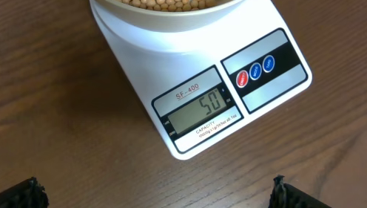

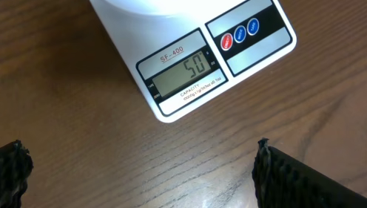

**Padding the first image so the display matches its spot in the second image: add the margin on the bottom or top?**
bottom

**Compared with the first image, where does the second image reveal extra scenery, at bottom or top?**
bottom

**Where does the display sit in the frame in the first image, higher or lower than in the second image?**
lower

